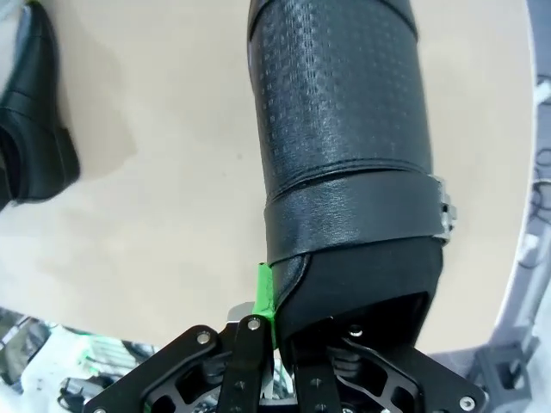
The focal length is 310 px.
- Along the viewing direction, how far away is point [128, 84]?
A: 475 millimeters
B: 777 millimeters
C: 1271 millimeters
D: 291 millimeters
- D
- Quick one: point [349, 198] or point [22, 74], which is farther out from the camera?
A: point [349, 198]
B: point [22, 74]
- B
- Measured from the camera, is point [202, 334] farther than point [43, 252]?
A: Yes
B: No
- B
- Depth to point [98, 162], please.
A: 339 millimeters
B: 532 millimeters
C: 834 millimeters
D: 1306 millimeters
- A
